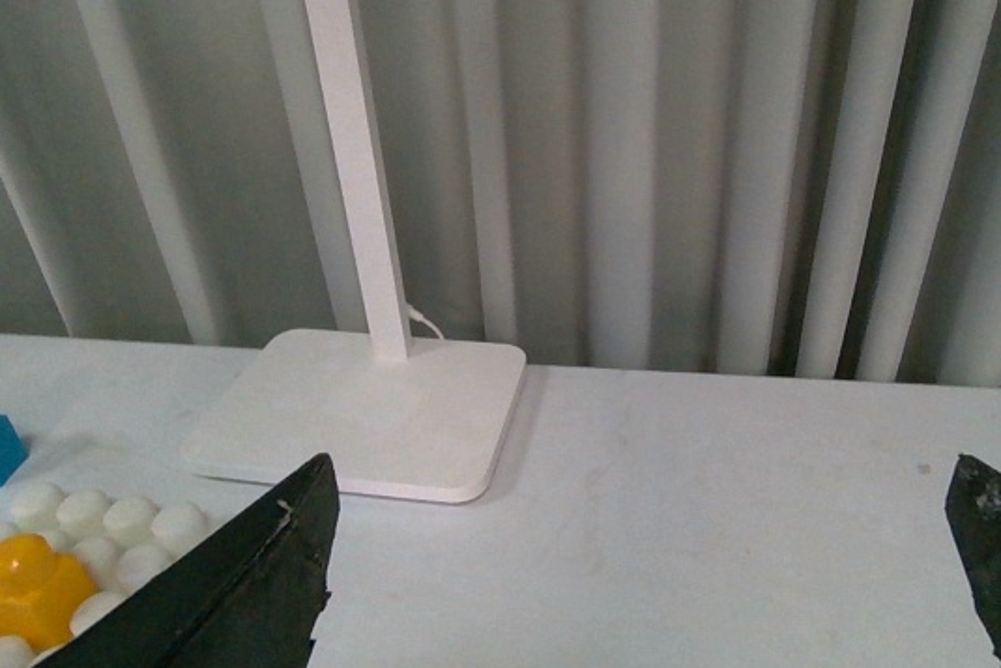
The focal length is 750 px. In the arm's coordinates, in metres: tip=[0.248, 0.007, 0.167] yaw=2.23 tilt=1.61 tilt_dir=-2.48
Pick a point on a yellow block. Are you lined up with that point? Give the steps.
Yellow block: at (29, 588)
Spot straight below the gripper: below the image
Offset right in the image ≈ -0.264 m
Offset up in the image ≈ 0.160 m
Image right, in the arm's axes = (cos(yaw), sin(yaw)) = (cos(2.23), sin(2.23)) = (-0.612, 0.790)
Image up, in the arm's axes = (-sin(yaw), cos(yaw)) = (-0.790, -0.612)
Move = offset right × image right + offset up × image up = -0.264 × (-0.612, 0.790) + 0.160 × (-0.790, -0.612) = (0.035, -0.306) m
New position = tip + move = (0.248, 0.007) + (0.035, -0.306) = (0.283, -0.299) m
Length of the move = √(0.035² + (-0.306)²) = 0.308 m
Lined up (within 0.02 m)? 0.308 ≥ 0.02, so no
